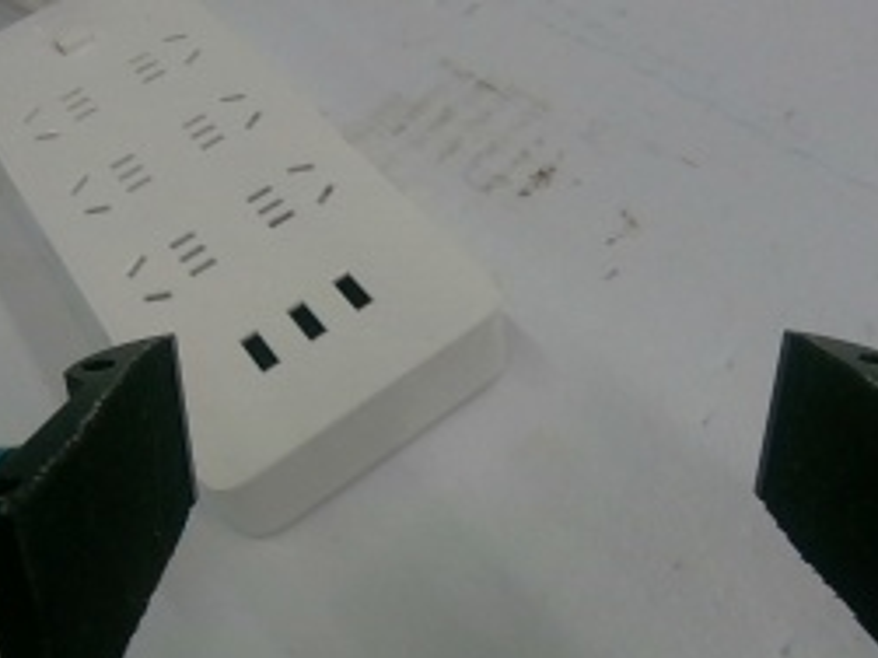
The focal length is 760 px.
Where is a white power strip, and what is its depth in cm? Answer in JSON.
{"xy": [239, 239], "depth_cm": 20.7}
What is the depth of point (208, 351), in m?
0.189
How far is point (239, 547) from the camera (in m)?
0.195
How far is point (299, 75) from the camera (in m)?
0.285
